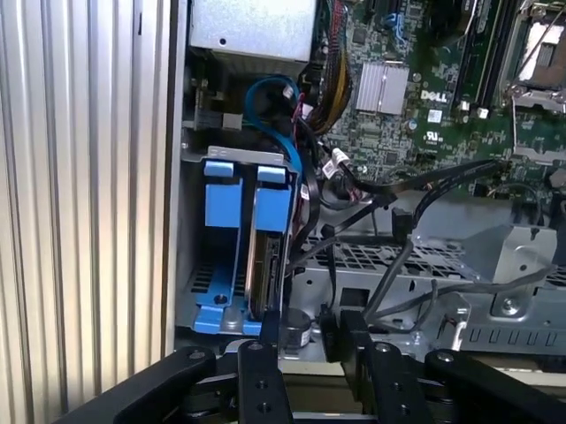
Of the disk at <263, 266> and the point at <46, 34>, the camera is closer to the disk at <263, 266>.
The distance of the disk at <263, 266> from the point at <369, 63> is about 21.6 centimetres.
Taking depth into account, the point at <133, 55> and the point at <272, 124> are 16.5 centimetres apart.
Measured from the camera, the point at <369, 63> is 31.9 centimetres away.
